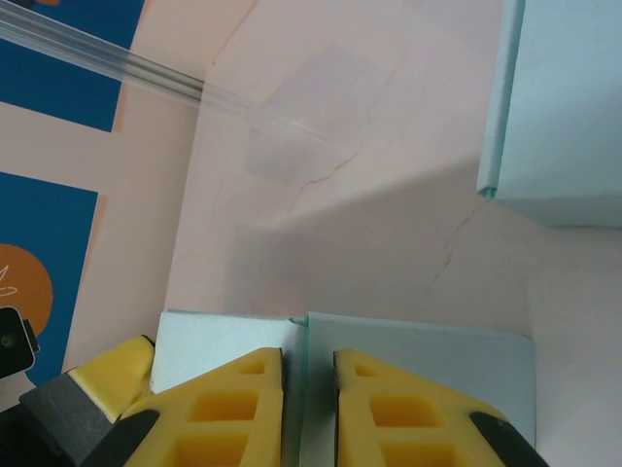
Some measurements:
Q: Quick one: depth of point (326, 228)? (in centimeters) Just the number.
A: 26.9
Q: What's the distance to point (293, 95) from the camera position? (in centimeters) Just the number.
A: 35.7
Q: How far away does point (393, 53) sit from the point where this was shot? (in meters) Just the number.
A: 0.242
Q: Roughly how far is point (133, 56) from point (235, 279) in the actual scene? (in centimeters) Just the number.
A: 51.0
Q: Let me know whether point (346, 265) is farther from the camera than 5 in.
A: yep
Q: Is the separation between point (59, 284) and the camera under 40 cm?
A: nope
